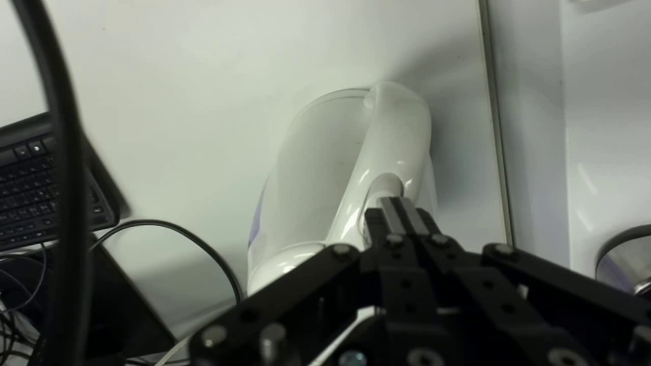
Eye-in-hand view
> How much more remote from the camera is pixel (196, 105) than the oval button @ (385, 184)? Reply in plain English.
Around 0.24 meters deeper.
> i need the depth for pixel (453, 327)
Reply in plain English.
Looks like 0.09 meters.
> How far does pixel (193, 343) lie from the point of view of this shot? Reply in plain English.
The depth is 0.08 meters.
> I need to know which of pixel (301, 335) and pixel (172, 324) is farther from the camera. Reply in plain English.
That would be pixel (172, 324).
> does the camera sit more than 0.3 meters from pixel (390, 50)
Yes
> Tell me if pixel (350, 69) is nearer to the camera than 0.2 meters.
No
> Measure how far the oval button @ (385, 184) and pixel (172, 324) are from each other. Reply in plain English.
Close to 0.61 meters.
